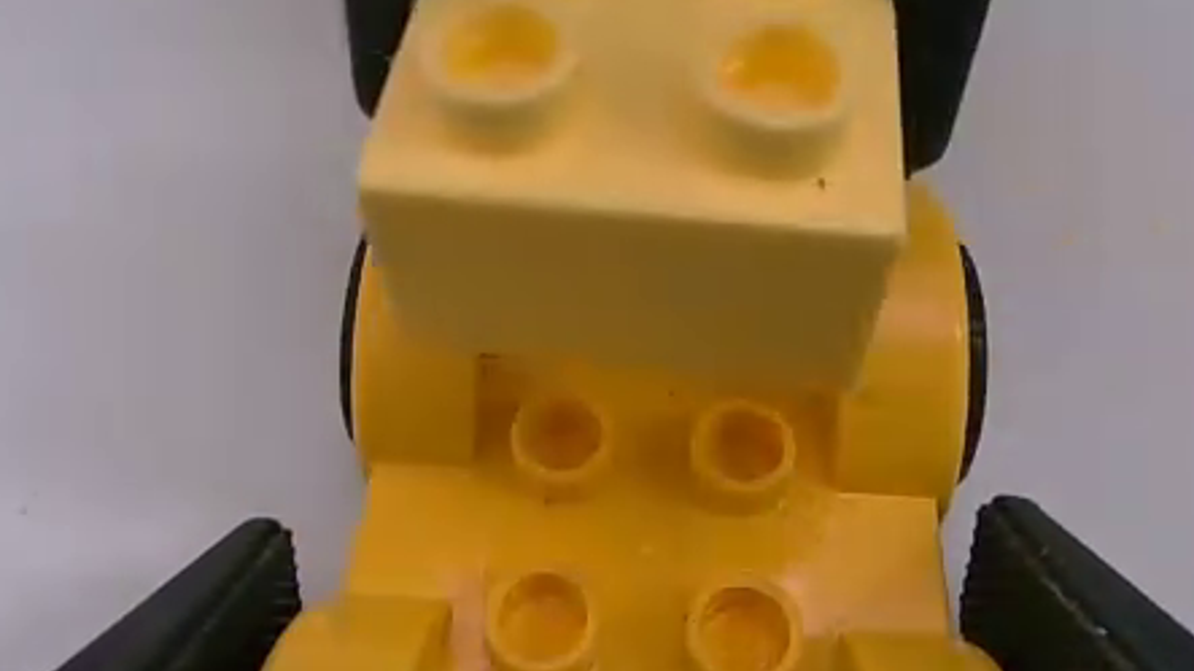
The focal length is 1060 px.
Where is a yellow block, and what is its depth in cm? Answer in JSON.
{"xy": [632, 154], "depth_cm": 6.9}
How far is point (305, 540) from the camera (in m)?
0.113
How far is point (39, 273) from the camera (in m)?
0.136
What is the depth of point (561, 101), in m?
0.069
